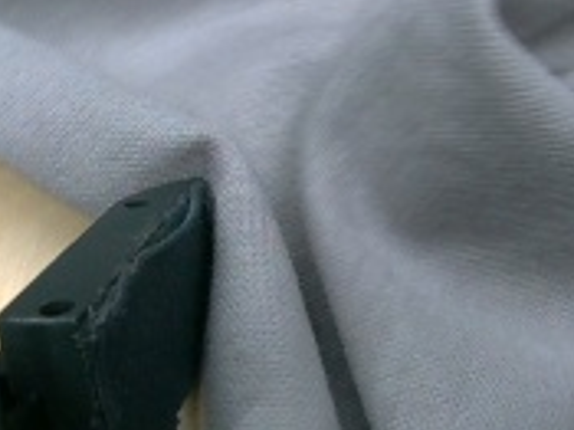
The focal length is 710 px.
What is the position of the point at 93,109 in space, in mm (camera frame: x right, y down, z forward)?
(-27, -15, 108)

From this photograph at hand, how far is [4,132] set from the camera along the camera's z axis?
109mm

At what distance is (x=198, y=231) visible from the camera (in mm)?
93

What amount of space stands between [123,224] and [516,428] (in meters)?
0.054

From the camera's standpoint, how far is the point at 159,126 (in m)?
0.105

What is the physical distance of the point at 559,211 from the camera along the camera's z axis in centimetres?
9.4

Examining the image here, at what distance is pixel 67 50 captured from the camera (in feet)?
0.406

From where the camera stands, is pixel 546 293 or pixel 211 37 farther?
pixel 211 37

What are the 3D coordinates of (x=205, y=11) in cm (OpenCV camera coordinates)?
(-1.3, -3.4, 12.5)

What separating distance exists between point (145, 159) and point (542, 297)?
0.059 meters

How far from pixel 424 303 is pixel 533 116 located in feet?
0.096

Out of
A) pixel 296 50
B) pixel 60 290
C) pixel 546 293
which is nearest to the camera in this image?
pixel 60 290

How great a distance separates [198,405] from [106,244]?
0.024 m

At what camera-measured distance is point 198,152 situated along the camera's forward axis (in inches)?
4.09

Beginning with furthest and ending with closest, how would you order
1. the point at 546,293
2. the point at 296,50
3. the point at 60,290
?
1. the point at 296,50
2. the point at 546,293
3. the point at 60,290

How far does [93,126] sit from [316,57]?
35 millimetres

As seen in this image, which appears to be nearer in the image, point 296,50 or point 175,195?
point 175,195

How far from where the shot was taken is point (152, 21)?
4.92 inches

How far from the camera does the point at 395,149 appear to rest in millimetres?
101

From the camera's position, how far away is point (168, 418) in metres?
0.084

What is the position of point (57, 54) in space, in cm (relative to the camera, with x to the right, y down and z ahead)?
(-3.4, -2.4, 11.6)
